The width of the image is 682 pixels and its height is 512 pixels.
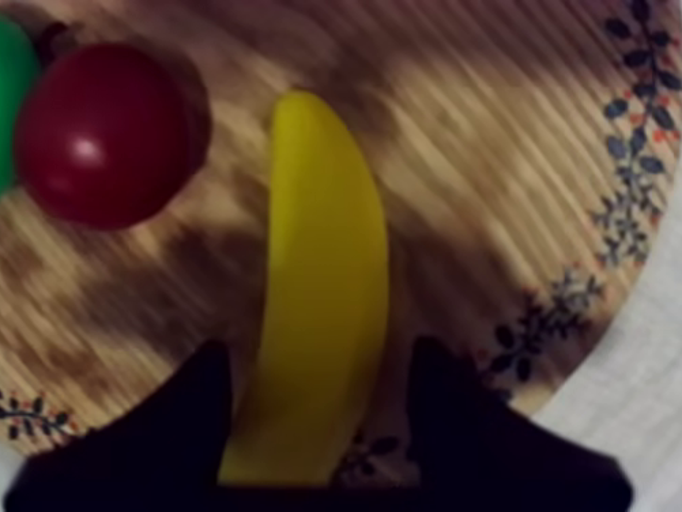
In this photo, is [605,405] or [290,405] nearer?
[290,405]

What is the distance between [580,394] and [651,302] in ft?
0.124

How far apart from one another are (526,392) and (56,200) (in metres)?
0.136

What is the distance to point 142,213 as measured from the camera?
12.3cm

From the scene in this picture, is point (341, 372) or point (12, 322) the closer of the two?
point (341, 372)

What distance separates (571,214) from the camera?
0.435ft

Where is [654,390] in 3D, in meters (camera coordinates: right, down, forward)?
(0.108, 0.046, 0.156)

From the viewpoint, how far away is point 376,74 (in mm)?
134

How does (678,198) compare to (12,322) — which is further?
(12,322)

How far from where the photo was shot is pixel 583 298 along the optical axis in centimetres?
13.7

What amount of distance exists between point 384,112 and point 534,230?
0.051m

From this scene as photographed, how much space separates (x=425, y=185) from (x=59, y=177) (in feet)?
0.301

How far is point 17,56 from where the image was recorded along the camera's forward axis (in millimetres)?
109

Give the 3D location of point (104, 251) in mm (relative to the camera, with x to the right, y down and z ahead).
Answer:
(-74, -2, 154)

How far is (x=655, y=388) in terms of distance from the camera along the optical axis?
0.156m

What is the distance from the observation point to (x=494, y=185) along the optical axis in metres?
0.135

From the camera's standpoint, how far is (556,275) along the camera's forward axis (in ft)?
0.449

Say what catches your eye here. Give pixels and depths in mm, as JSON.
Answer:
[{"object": "wooden board", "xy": [482, 165], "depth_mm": 135}, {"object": "banana", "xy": [324, 245], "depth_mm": 123}, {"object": "small red fruit", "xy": [104, 135], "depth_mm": 104}]
